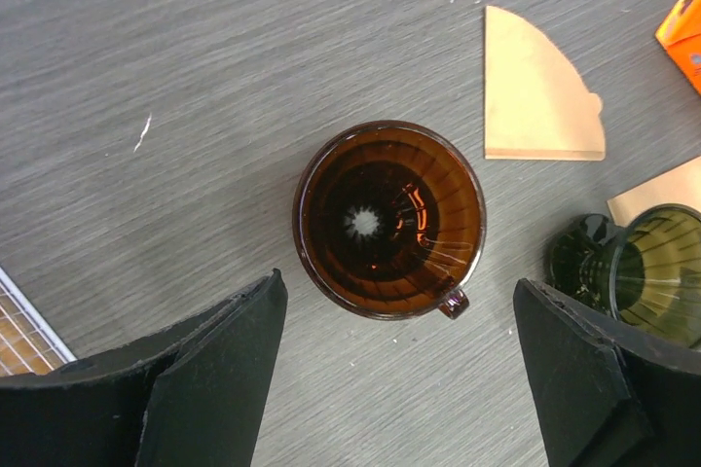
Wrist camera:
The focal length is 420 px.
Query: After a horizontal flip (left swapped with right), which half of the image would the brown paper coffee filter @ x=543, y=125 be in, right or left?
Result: Left.
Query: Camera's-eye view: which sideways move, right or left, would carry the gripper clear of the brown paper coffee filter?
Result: Left.
